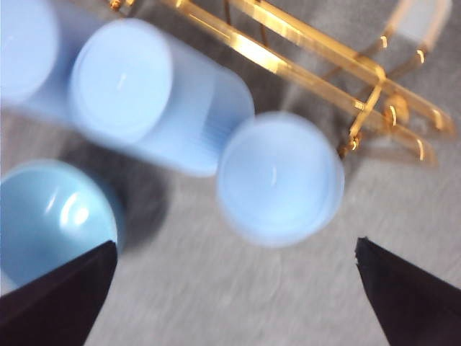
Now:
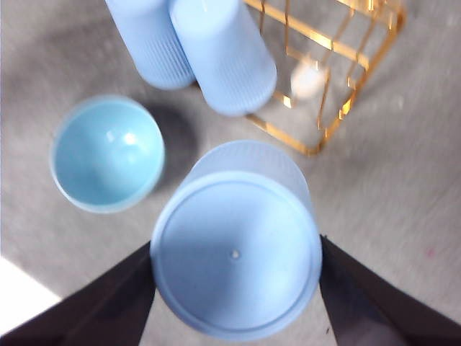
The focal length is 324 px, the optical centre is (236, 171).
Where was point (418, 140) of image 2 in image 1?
[442, 180]
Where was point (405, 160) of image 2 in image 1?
[423, 207]
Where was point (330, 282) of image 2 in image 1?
on the gripper
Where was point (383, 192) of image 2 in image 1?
[393, 247]
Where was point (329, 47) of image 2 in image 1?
[326, 52]
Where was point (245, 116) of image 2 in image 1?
hidden
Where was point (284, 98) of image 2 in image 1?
hidden
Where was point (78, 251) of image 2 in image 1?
hidden
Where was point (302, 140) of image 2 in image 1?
hidden
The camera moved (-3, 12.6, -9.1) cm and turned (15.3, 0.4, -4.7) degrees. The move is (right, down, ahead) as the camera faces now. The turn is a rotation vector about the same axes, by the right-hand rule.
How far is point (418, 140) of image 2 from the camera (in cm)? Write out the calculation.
In image 1: (442, 180)
Lens distortion: small
Corrected for the turn = (442, 180) rotated by (-15.3, -0.4, 4.7) degrees = (444, 287)
Shift in y = 287 − 140 = 147 px
Pixels from centre = 287 − 171 = 116 px
Depth = (focal length × move down − pixels from centre × move ahead) / shift = (324 × 12.6 − 116 × (-9.1)) / 147 = (4082.4 − (-1055.6)) / 147 = 5138 / 147 = 35.0 cm
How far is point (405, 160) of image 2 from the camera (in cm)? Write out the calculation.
In image 1: (423, 207)
Lens distortion: small
Corrected for the turn = (423, 207) rotated by (-15.3, -0.4, 4.7) degrees = (427, 316)
Shift in y = 316 − 160 = 156 px
Pixels from centre = 316 − 171 = 145 px
Depth = (focal length × move down − pixels from centre × move ahead) / shift = (324 × 12.6 − 145 × (-9.1)) / 156 = (4082.4 − (-1319.5)) / 156 = 5401.9 / 156 = 34.6 cm
